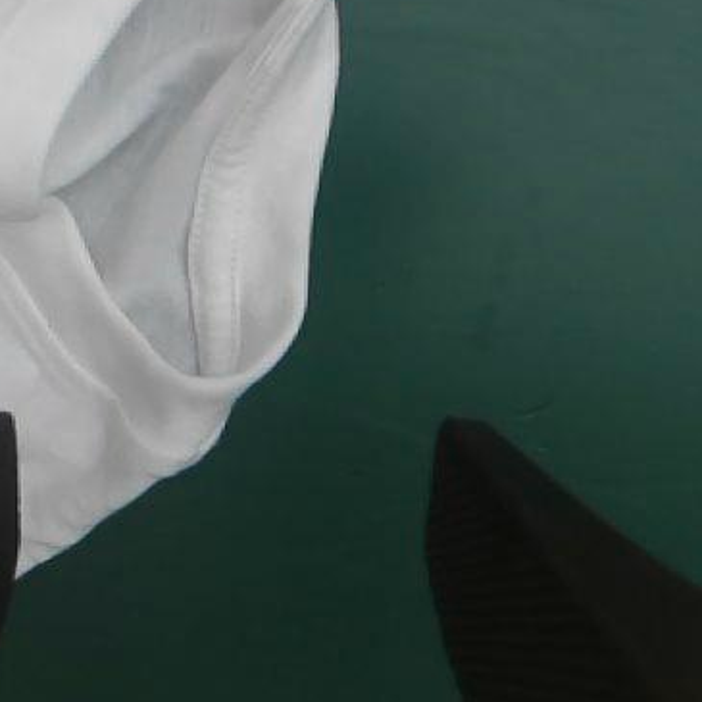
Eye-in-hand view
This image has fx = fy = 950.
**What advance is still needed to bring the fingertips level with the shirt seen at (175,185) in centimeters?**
8.8

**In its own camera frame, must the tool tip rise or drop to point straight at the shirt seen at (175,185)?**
up

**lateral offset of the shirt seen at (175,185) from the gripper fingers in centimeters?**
left by 0.9

